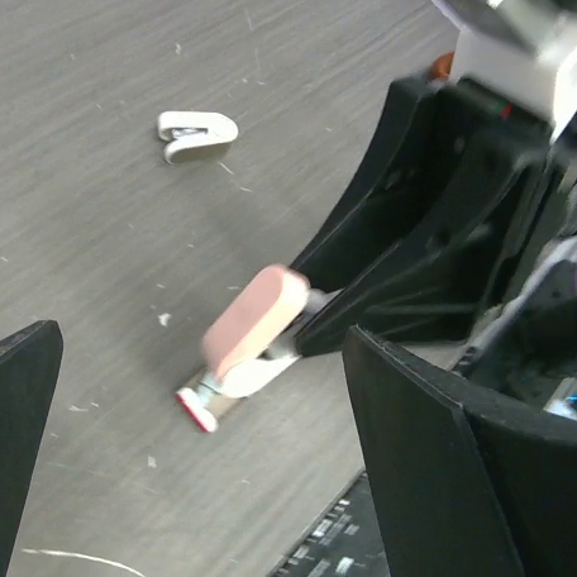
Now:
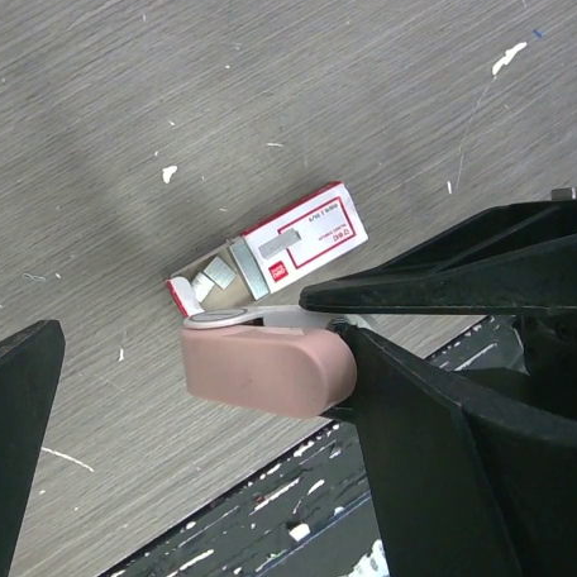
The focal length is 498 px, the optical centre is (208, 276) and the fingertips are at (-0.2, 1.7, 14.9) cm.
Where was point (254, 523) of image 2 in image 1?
out of view
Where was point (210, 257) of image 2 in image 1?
[205, 372]
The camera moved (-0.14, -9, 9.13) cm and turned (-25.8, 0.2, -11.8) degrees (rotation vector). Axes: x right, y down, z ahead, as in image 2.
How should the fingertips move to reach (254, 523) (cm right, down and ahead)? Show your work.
In image 1: out of view, so can't triangulate
Depth ≈ 32.5 cm
Right of the camera ≈ 3.1 cm
Down from the camera ≈ 16.3 cm
Offset = (right, down, depth) - fingertips = (3.1, 16.3, 32.5) - (-0.2, 1.7, 14.9) = (3.3, 14.6, 17.6) cm
Between the fingers? no
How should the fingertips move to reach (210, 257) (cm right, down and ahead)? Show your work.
In image 1: (205, 372)
Lens distortion: small
With the camera's turn undone = (205, 372) rotated by (25.8, -0.2, 11.8) degrees = (207, 142)
Parallax in y = 142 - 257 = -115 px
Pixels from centre = 142 - 276 = -134 px
Depth = (focal length · move down - pixels from centre · move ahead) / parallax = (498 · (-9) - (-134) · 9.13) / (-115) = (-4482 - (-1223.42)) / (-115) = -3258.58 / (-115) = 28.3 cm
Right of the camera = (x - centre x) · depth / focal length = (210 - 208) · 28.3 / 498 = 0.1 cm
Down from the camera = (y - centre y) · depth / focal length = (257 - 276) · 28.3 / 498 = -1.1 cm
Offset = (right, down, depth) - fingertips = (0.1, -1.1, 28.3) - (-0.2, 1.7, 14.9) = (0.3, -2.8, 13.4) cm
Between the fingers? no
